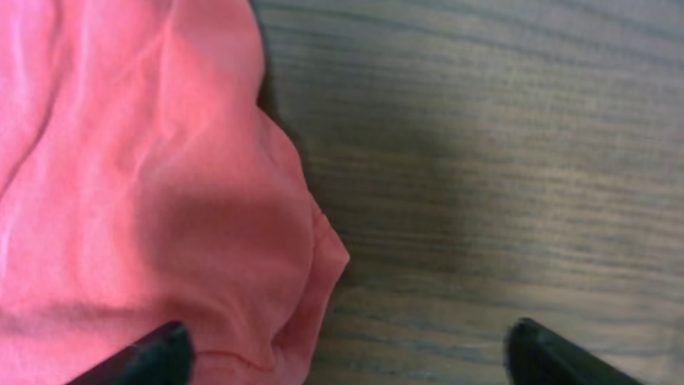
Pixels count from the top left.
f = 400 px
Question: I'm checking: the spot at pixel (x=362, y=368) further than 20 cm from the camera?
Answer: No

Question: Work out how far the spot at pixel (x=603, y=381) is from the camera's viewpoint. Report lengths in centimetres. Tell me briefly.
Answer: The spot at pixel (x=603, y=381) sits about 6.6 cm away.

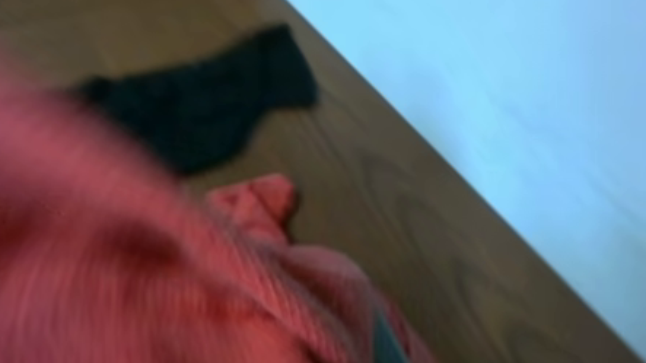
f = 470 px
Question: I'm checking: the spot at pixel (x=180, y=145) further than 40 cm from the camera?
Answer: Yes

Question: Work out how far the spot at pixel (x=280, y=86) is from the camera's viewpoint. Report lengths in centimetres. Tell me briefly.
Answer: The spot at pixel (x=280, y=86) sits about 73.9 cm away.

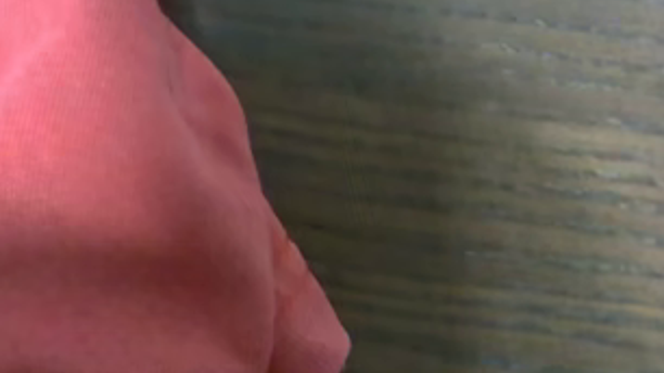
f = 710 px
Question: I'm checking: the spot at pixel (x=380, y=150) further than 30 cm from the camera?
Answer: No

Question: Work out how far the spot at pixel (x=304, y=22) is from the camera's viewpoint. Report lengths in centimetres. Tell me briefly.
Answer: The spot at pixel (x=304, y=22) sits about 14.0 cm away.

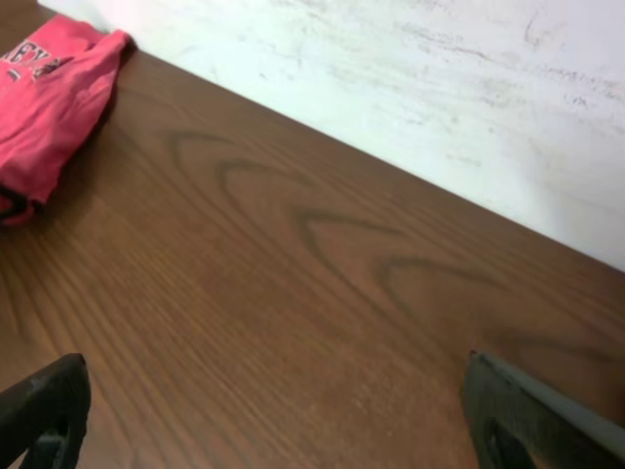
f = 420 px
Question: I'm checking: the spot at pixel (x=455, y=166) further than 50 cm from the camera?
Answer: No

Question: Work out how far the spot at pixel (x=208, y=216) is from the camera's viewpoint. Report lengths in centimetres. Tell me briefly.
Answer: The spot at pixel (x=208, y=216) sits about 41.5 cm away.

